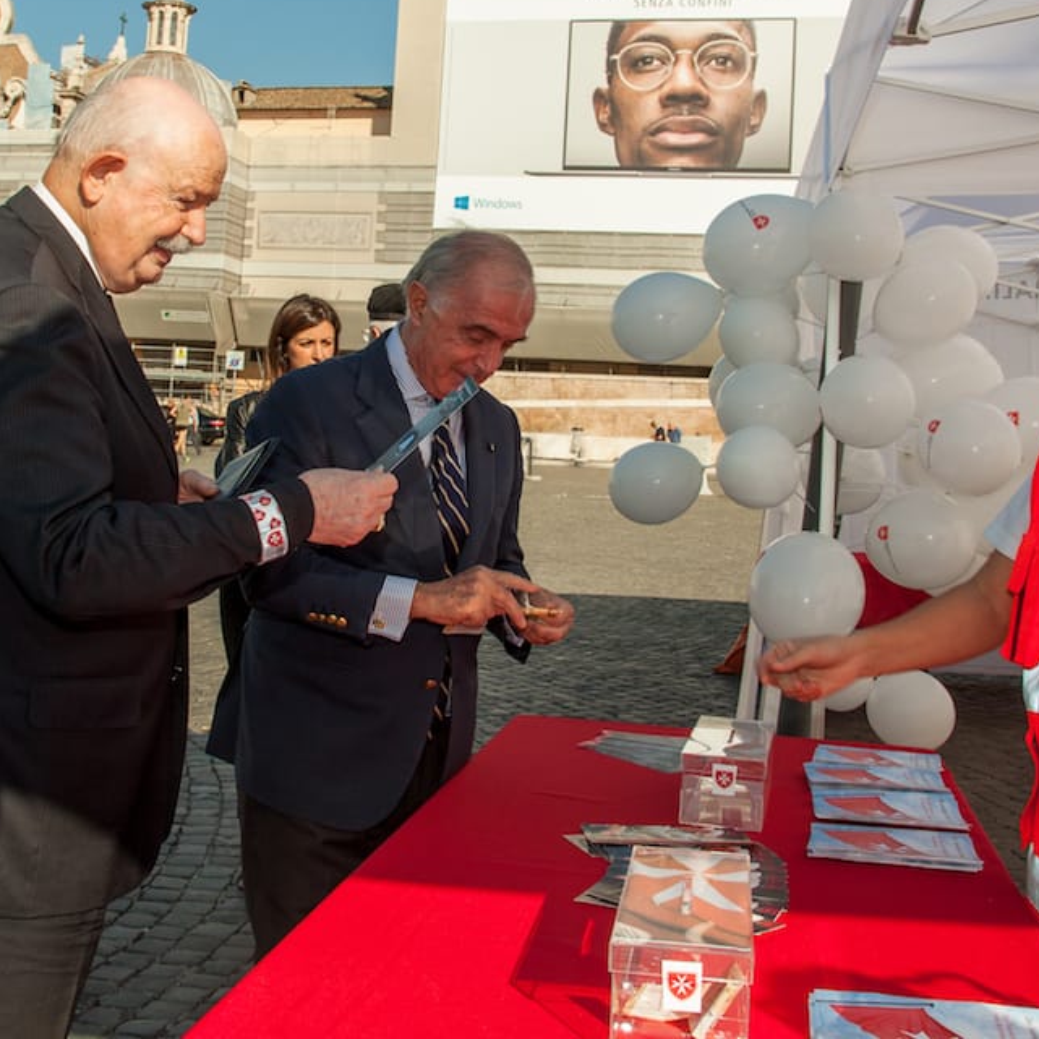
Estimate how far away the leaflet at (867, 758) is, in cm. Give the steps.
Edge pixels: (812, 754), (942, 761)
Real span ≈ 24.0 cm
Apparent span = √((942 − 812)² + (761 − 754)²) = 130 px
Focal length ≈ 1340 px
Distance from the camera = focal length × real span / apparent span = 1340 × 24.0 / 130 = 247.4 cm
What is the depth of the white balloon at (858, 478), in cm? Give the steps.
Edge pixels: (857, 448), (857, 513)
Real span ≈ 28.7 cm
Apparent span = 513 − 448 = 65 px
Distance from the camera = focal length × real span / apparent span = 1340 × 28.7 / 65 = 591.7 cm
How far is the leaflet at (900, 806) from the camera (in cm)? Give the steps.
Edge pixels: (812, 802), (961, 811)
Real span ≈ 23.8 cm
Apparent span = √((961 − 812)² + (811 − 802)²) = 149 px
Distance from the camera = focal length × real span / apparent span = 1340 × 23.8 / 149 = 214.0 cm
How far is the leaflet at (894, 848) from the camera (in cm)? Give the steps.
Edge pixels: (807, 839), (978, 854)
Real span ≈ 24.9 cm
Apparent span = √((978 − 807)² + (854 − 839)²) = 172 px
Distance from the camera = focal length × real span / apparent span = 1340 × 24.9 / 172 = 194.0 cm
